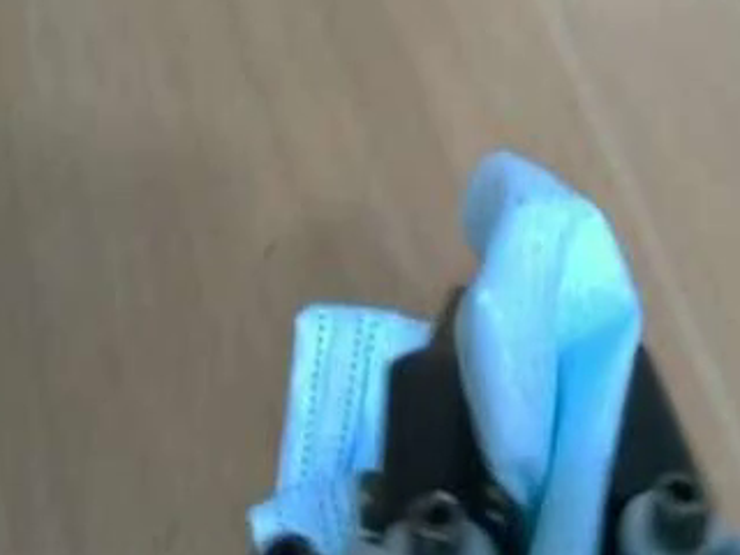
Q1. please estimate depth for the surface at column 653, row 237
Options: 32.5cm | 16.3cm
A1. 16.3cm

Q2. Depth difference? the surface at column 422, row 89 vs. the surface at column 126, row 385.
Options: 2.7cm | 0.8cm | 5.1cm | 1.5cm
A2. 2.7cm

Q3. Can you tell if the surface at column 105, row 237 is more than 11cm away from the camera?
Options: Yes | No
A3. Yes

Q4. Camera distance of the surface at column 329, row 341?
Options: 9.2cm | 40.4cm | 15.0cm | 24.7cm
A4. 15.0cm

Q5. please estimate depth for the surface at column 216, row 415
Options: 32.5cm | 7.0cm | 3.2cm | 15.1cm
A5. 15.1cm

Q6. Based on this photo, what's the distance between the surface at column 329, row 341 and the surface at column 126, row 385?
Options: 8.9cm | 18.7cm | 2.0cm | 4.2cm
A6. 4.2cm

